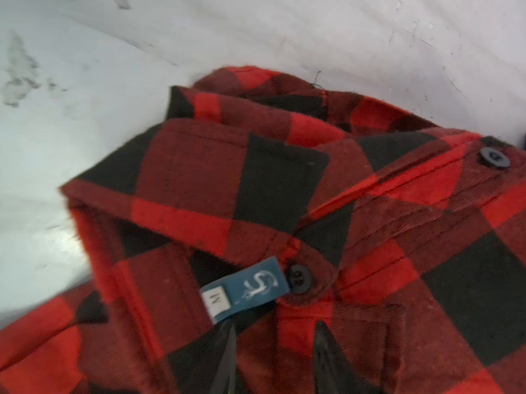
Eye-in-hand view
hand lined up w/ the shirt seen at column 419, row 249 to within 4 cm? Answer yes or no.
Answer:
No
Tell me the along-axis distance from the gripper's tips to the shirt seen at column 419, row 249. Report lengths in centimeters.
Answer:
Around 2.4 cm forward.
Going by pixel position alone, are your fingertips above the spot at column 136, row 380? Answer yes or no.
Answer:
Yes.
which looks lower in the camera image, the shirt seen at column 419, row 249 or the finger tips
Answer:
The finger tips are lower in the camera image.
